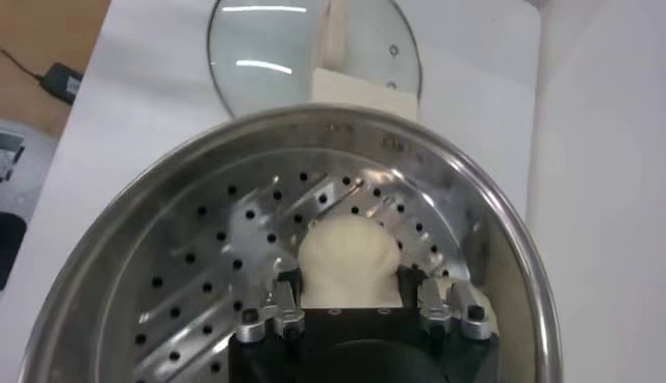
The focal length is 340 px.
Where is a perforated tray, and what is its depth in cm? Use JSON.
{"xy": [188, 260], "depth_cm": 23.7}
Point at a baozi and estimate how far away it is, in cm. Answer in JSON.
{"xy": [349, 255], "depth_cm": 21.8}
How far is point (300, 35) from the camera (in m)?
0.45
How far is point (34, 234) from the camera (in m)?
0.34
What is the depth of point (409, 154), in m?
0.24
